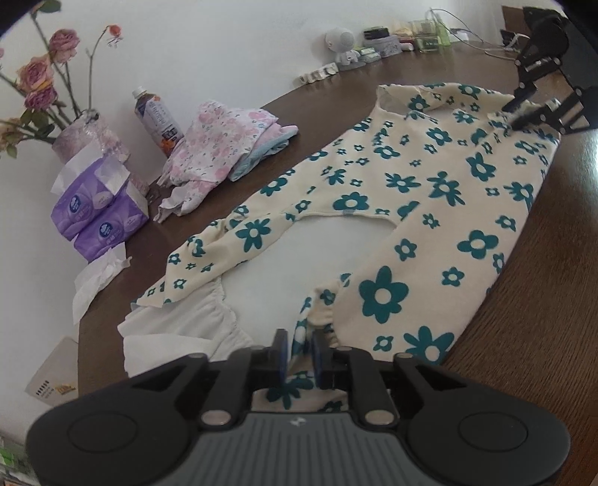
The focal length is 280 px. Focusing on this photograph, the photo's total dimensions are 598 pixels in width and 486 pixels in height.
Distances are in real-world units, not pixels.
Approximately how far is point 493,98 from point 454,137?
99 mm

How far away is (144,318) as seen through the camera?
0.233 meters

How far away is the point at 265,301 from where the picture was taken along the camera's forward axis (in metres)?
0.209

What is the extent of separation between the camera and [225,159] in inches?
14.30

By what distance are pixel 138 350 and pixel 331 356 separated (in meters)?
0.178

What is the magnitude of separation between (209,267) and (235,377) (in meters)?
0.169

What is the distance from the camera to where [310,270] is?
0.214m

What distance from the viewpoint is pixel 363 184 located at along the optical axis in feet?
0.819

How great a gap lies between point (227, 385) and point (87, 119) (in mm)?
574

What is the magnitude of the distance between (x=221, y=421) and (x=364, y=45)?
3.108ft

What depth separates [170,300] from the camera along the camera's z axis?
0.226m

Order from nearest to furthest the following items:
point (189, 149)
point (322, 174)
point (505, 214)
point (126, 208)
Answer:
point (505, 214) < point (322, 174) < point (126, 208) < point (189, 149)

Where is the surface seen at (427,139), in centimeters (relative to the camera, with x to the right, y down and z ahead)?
(13.9, -14.2, 25.4)

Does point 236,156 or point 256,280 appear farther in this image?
point 236,156

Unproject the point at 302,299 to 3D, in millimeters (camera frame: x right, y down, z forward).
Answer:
(3, 21, 199)

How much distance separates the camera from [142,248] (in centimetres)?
36.6

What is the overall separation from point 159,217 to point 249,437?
40.1 centimetres

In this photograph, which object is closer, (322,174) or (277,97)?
(322,174)

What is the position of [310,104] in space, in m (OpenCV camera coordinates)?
(0.024, -0.333, 0.487)

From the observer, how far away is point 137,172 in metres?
0.528

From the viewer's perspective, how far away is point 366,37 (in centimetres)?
61.4

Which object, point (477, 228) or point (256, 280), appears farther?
point (256, 280)

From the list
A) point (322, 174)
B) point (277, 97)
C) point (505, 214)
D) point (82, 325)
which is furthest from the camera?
point (277, 97)
